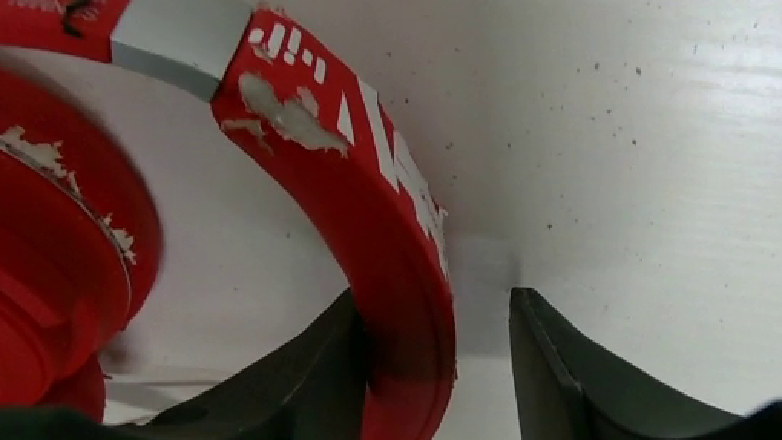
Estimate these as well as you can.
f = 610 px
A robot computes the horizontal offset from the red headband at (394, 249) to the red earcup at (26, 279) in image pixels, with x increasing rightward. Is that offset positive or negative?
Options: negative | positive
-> negative
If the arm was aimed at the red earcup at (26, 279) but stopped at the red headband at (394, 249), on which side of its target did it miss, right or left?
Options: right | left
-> right
